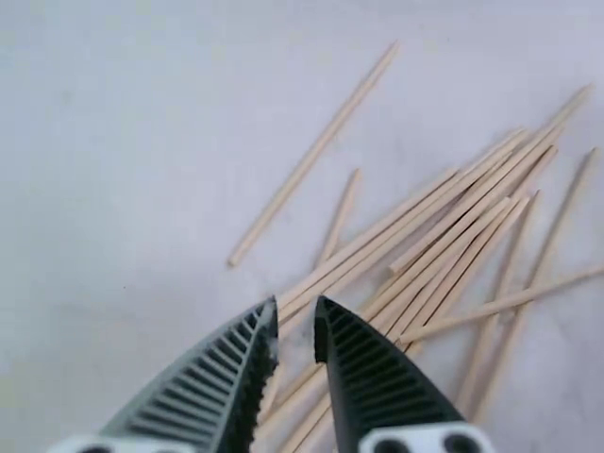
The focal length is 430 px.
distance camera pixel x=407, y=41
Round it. roughly 28 centimetres
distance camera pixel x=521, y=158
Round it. roughly 25 centimetres
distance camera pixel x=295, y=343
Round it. roughly 21 centimetres
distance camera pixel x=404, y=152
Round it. roughly 25 centimetres
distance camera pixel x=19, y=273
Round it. roughly 23 centimetres
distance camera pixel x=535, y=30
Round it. roughly 28 centimetres
